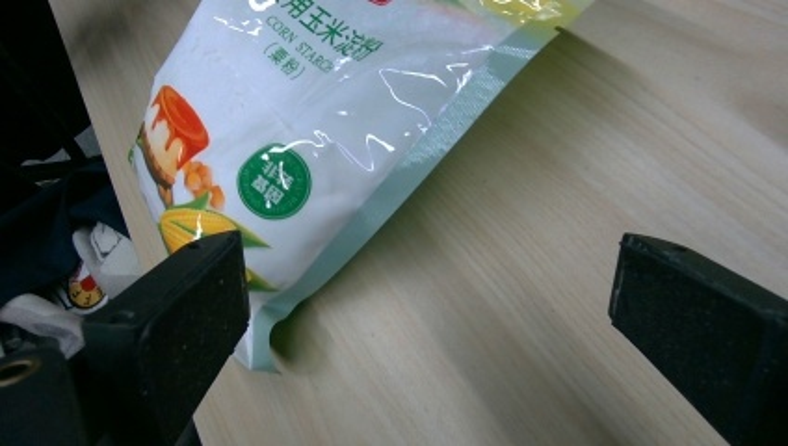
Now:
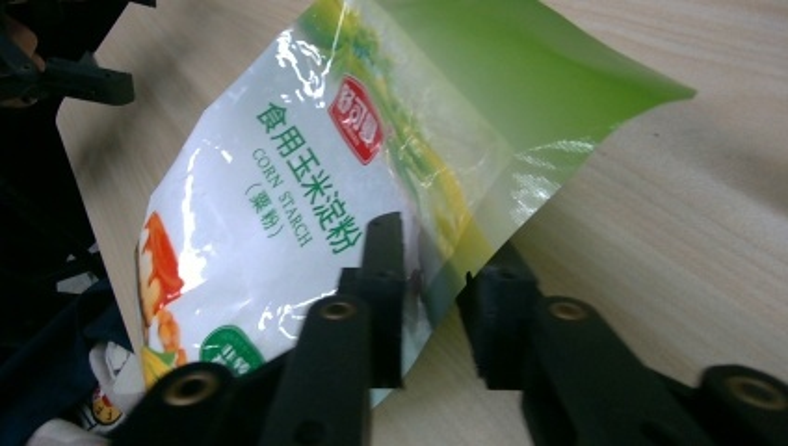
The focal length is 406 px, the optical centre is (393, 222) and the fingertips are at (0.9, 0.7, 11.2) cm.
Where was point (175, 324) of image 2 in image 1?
[205, 167]
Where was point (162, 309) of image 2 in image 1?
[188, 161]
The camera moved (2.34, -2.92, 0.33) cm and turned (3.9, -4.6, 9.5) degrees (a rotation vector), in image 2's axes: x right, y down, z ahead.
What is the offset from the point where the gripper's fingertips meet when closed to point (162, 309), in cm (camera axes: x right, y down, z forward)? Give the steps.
Same point in image 1: (188, 161)
Lens distortion: small
Corrected for the turn = (188, 161) rotated by (-3.9, 4.6, -9.5) degrees = (224, 221)
Disparity in y = 221 - 309 = -88 px
Pixels from centre = 221 - 222 = -1 px
Depth = (focal length · move down - pixels from centre · move ahead) / disparity = (406 · (-2.92) - (-1) · 0.33) / (-88) = (-1185.52 - (-0.33)) / (-88) = -1185.19 / (-88) = 13.5 cm
Right of the camera = (x - centre x) · depth / focal length = (162 - 393) · 13.5 / 406 = -7.7 cm
Down from the camera = (y - centre y) · depth / focal length = (309 - 222) · 13.5 / 406 = 2.9 cm
From the fingertips = (right, down, depth) - fingertips = (-7.7, 2.9, 13.5) - (0.9, 0.7, 11.2) = (-8.6, 2.2, 2.3) cm
Between the fingers? no
